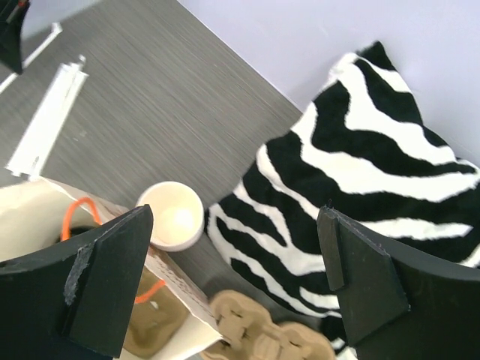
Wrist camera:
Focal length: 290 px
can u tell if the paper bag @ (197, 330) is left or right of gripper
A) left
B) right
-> A) left
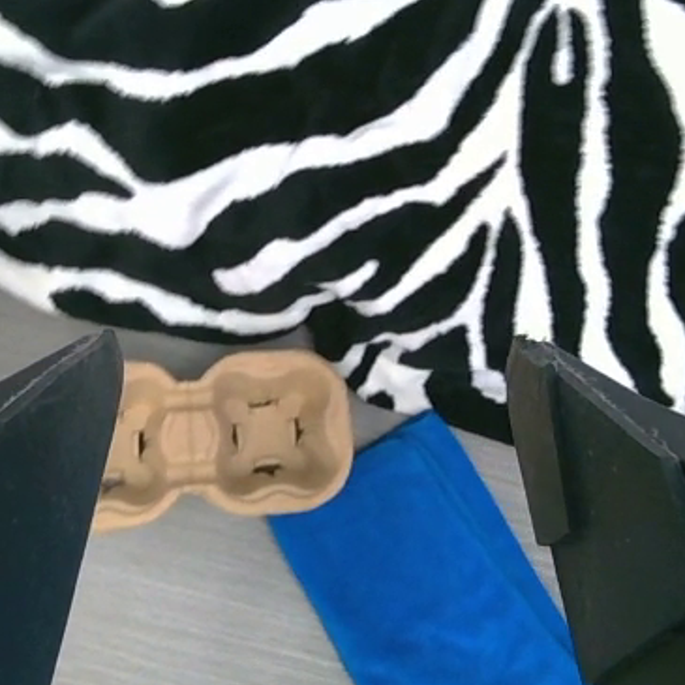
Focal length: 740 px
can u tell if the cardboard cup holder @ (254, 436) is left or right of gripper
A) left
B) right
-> A) left
